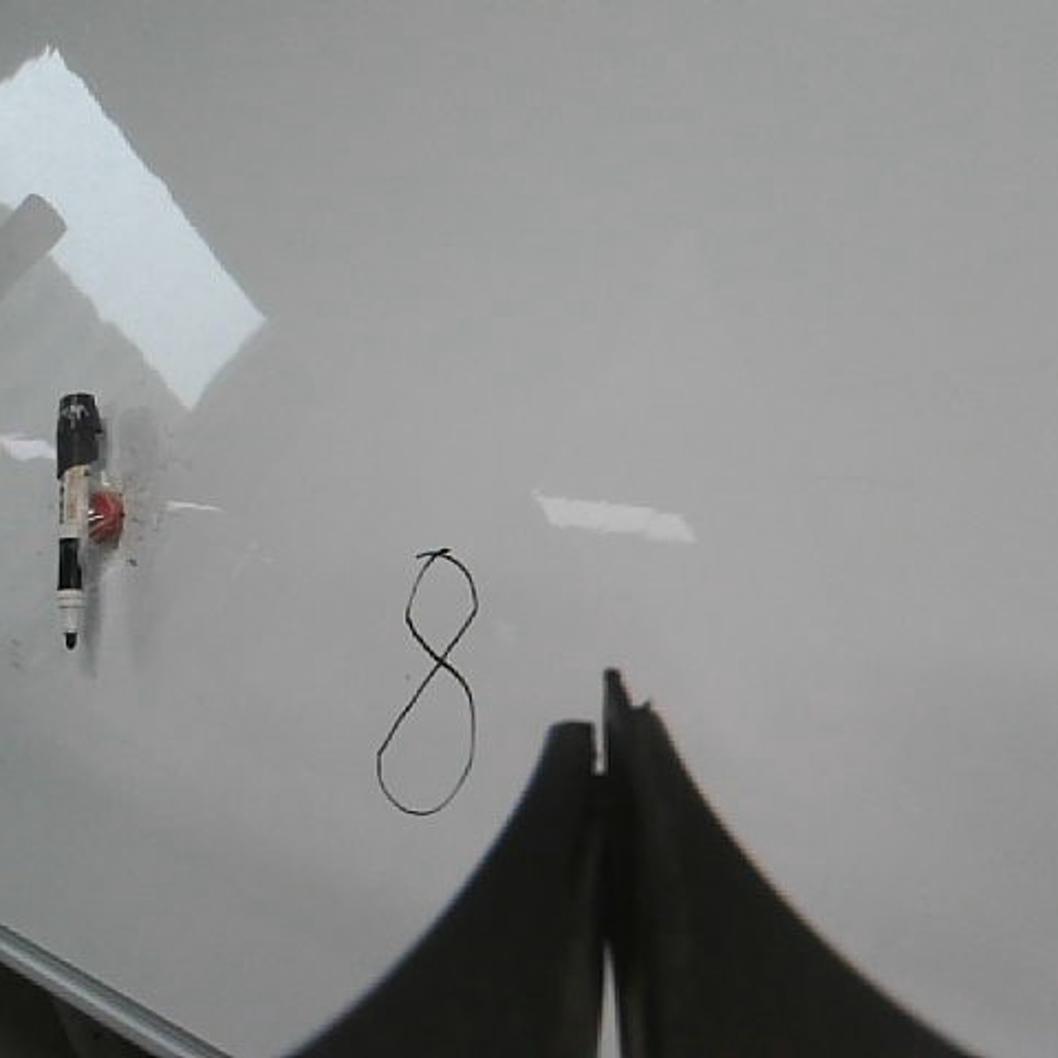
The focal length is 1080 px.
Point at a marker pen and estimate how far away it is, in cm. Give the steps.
Pixel: (80, 424)
Edges: (61, 615), (81, 393)
Size in the image = √((81 − 61)² + (615 − 393)²) = 223 px
Real size ≈ 12.1 cm
Depth = focal length × real size ÷ size in the image = 1080 × 12.1 ÷ 223 = 58.6 cm
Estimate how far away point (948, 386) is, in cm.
37.1
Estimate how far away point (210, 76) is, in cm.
60.4
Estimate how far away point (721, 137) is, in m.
0.43
